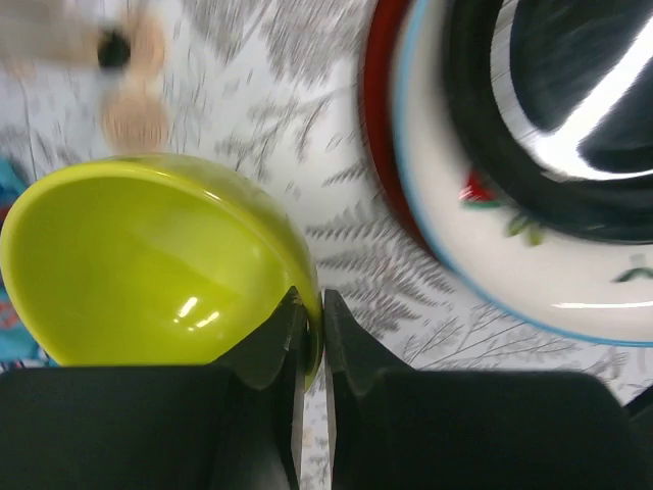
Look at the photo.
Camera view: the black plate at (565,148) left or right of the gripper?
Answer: That's right.
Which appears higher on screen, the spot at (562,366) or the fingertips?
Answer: The fingertips are higher in the picture.
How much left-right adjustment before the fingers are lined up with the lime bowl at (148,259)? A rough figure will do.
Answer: About 71 mm to the left.
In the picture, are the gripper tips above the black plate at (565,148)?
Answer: No.
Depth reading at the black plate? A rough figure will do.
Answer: 163 mm or so.
